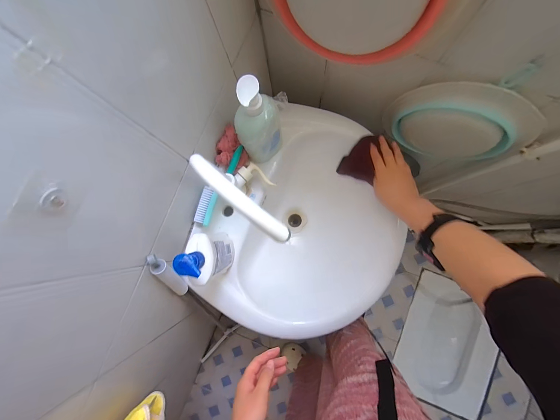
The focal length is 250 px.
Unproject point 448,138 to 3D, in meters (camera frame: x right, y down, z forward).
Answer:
(0.382, -0.164, 0.565)

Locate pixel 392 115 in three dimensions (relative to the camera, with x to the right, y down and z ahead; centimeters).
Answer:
(27.3, -23.0, 60.3)

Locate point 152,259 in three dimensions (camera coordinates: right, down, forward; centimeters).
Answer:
(-21.6, 8.4, 41.9)

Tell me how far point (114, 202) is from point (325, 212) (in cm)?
49.7

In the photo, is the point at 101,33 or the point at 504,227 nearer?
the point at 101,33

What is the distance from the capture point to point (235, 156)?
1.716 ft

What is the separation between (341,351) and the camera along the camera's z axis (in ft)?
2.162

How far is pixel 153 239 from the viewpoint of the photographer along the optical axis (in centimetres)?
43.0

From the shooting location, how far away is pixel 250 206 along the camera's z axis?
0.935ft

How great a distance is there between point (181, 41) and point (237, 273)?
44.3 centimetres

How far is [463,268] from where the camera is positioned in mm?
351

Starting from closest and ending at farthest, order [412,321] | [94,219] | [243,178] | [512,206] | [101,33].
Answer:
[101,33] < [94,219] < [243,178] < [512,206] < [412,321]

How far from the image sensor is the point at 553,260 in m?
0.808

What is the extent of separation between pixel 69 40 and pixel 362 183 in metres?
0.575

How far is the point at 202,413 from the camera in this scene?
1155 millimetres

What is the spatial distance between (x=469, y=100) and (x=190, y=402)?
1493 mm

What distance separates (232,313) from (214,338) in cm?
74.3

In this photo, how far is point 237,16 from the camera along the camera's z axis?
428 mm

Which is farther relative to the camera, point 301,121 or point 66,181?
point 301,121

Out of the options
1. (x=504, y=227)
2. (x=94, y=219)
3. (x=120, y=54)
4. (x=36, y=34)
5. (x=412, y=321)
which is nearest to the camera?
(x=36, y=34)

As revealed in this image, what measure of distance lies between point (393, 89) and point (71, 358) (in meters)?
0.758

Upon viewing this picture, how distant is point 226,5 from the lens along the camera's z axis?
1.280ft

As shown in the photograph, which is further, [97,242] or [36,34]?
[97,242]
